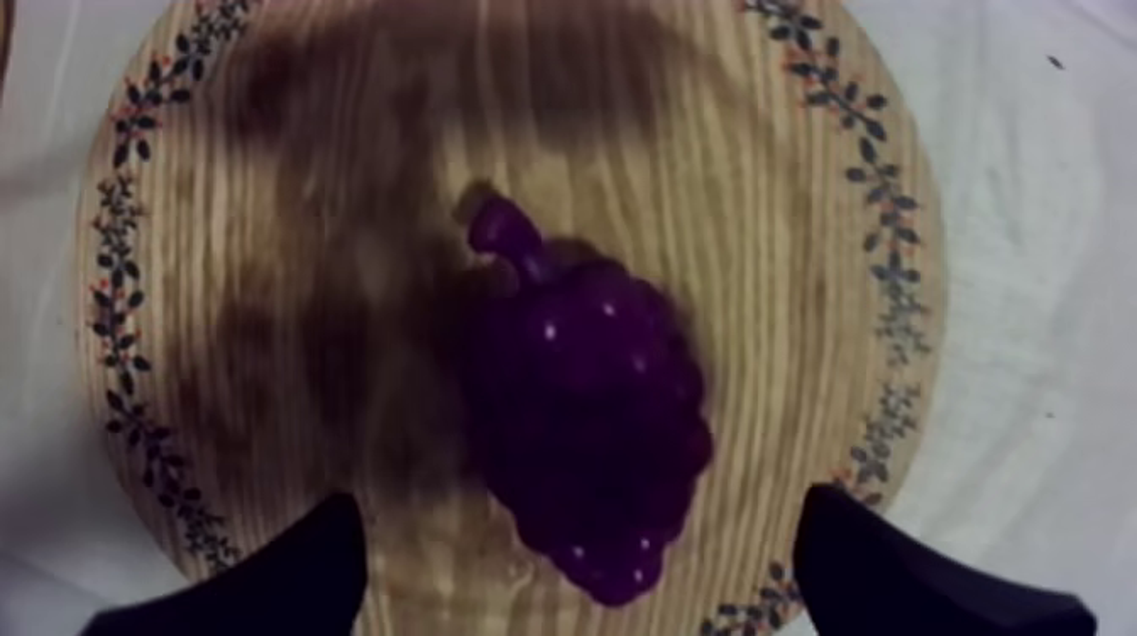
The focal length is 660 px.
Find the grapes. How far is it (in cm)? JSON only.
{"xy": [584, 413], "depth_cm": 19.2}
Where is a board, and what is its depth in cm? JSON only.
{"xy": [305, 256], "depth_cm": 21.4}
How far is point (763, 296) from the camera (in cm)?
22.6
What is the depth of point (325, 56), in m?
0.201
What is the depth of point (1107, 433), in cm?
25.1
